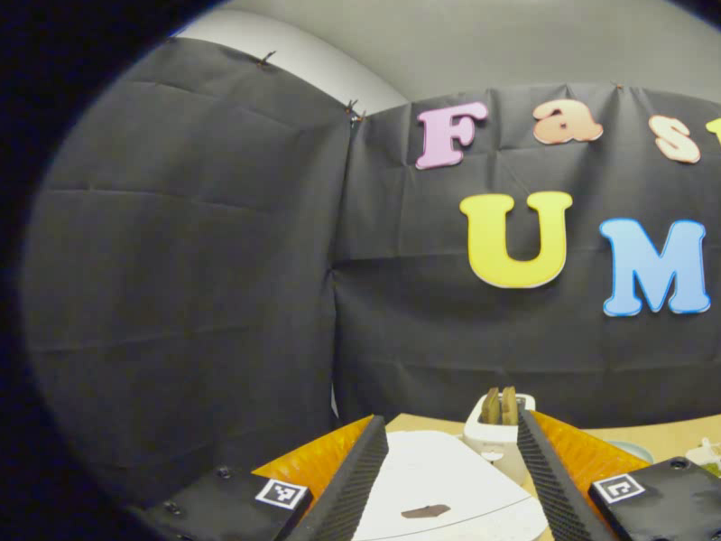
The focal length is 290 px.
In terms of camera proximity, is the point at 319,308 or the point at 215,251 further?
the point at 319,308

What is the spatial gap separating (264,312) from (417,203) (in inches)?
26.32

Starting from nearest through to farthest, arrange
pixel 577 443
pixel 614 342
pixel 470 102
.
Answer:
pixel 577 443, pixel 614 342, pixel 470 102

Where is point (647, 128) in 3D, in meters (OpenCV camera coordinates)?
(0.876, -0.600, 0.480)

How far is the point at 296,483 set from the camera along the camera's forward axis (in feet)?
0.255

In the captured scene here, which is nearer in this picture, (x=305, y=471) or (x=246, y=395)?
(x=305, y=471)

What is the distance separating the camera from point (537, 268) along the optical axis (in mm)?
680

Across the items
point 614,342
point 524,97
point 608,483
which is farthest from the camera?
point 524,97

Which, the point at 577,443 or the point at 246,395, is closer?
the point at 577,443

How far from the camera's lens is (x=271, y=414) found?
0.868 m

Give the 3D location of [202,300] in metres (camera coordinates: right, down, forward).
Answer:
(-0.475, 0.084, 0.756)

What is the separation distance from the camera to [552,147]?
0.702m

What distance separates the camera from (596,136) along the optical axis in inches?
23.69

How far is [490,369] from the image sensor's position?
0.735m

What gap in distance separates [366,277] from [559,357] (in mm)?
718

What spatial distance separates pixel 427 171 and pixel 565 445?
3.436ft

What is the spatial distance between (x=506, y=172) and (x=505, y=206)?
146mm

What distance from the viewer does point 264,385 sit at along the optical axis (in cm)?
88.0

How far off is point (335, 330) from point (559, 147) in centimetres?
111.8

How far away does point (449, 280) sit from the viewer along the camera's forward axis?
0.854 meters

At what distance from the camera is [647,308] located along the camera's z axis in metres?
0.473

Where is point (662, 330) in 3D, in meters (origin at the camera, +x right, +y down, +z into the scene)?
(0.787, 0.171, 0.431)

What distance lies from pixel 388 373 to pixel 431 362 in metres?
0.181
